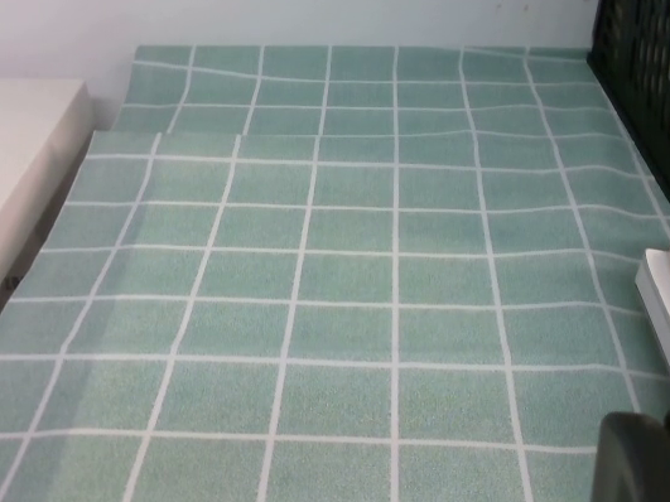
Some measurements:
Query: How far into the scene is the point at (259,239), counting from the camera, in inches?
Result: approximately 16.6 inches
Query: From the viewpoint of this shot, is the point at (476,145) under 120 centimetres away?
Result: yes
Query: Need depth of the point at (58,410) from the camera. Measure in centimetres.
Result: approximately 32.8 centimetres
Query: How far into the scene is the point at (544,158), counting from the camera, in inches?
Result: approximately 18.9 inches
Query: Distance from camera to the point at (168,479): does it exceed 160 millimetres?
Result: yes
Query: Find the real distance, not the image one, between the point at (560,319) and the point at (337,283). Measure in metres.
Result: approximately 0.111 metres
